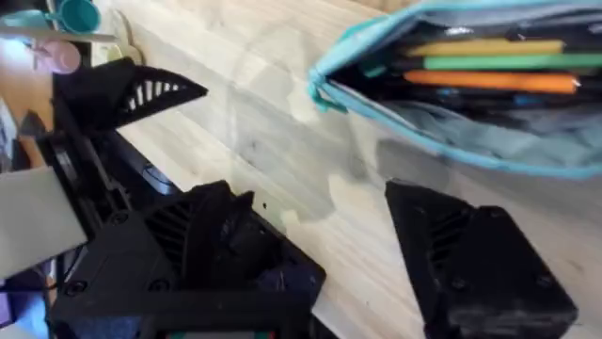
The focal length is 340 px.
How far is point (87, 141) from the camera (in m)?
0.240
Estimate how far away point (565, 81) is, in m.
0.200
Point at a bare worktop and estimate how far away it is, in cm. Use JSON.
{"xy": [283, 141], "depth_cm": 42.1}
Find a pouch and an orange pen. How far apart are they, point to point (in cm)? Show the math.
Pouch: at (489, 141), depth ≈ 21.7 cm
Orange pen: at (489, 81), depth ≈ 23.2 cm
Gap across the image ≈ 4.3 cm
Depth gap = 23.2 - 21.7 = 1.5 cm
Distance = sqrt(gap across the image^2 + depth gap^2) = sqrt(4.3^2 + 1.5^2) = 4.6 cm
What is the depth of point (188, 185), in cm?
56.6
